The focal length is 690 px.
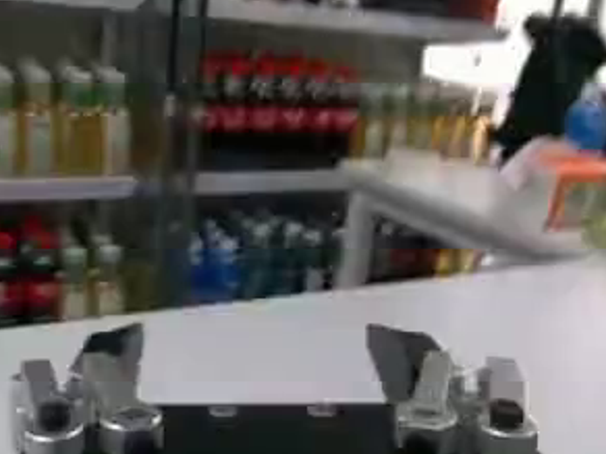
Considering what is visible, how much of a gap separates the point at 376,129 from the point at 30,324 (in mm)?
877

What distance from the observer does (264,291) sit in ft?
5.112

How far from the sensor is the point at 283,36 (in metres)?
1.778

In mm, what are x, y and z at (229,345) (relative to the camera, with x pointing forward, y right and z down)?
(537, -59, 91)

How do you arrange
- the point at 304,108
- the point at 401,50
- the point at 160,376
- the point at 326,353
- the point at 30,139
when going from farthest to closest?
the point at 401,50 → the point at 304,108 → the point at 30,139 → the point at 326,353 → the point at 160,376

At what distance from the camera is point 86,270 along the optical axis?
51.69 inches

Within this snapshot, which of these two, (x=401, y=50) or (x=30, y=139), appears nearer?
(x=30, y=139)

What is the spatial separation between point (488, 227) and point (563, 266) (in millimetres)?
227

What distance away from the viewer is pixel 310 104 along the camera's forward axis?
4.981 ft

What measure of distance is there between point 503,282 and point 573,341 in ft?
0.454

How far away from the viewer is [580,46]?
1.621 metres

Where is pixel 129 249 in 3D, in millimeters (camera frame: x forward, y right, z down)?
(1361, -353, 46)

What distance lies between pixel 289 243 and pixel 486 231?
556 mm

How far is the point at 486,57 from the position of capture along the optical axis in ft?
6.078

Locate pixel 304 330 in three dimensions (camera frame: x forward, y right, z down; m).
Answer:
(0.583, -0.002, 0.085)

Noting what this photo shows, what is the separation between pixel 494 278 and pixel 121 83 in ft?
2.630

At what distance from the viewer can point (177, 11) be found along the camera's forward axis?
1143 mm

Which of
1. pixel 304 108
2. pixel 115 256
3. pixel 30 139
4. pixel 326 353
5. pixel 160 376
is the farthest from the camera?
pixel 304 108

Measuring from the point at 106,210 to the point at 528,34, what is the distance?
99.5 centimetres

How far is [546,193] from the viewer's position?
1.054 m

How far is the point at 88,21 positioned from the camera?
5.021ft

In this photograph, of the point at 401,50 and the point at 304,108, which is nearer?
the point at 304,108

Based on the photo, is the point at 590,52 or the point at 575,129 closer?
the point at 575,129
